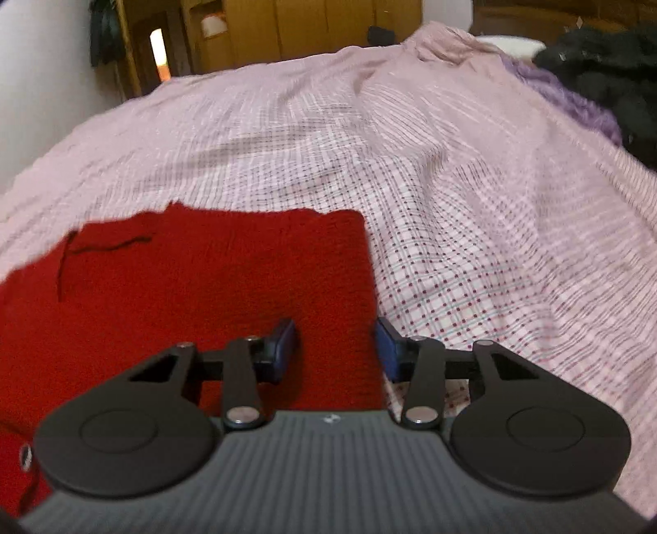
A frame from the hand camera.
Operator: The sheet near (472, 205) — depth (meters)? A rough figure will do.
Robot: 0.22
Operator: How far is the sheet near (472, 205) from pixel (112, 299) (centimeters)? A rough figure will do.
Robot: 28
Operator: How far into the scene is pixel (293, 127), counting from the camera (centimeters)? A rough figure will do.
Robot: 34
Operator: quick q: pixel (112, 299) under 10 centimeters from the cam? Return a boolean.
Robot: false
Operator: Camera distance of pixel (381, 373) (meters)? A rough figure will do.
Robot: 0.11
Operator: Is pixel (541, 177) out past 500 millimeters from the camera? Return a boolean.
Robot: false
